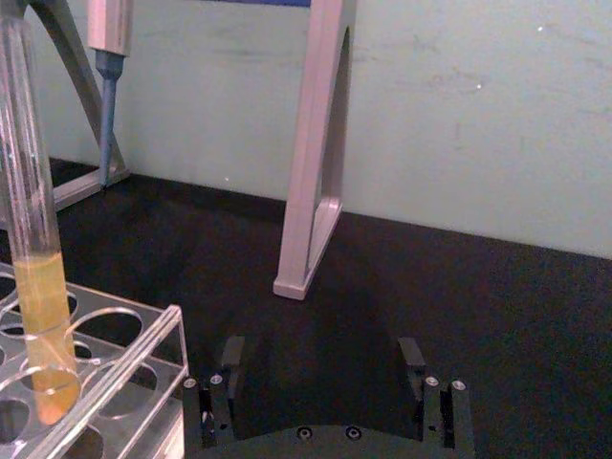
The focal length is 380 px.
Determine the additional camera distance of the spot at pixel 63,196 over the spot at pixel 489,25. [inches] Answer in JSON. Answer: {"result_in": 2.5}
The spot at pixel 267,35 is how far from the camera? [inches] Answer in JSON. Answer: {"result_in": 15.2}
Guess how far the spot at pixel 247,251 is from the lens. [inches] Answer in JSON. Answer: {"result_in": 13.9}
